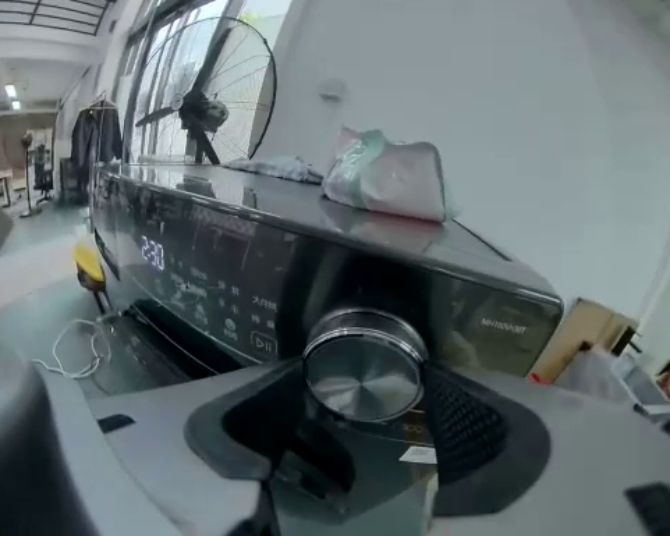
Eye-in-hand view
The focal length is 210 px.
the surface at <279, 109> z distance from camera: 36 inches
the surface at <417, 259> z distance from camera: 3 inches
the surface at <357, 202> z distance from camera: 9 inches
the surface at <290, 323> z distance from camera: 4 inches
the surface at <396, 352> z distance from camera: 3 inches
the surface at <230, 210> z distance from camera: 4 inches
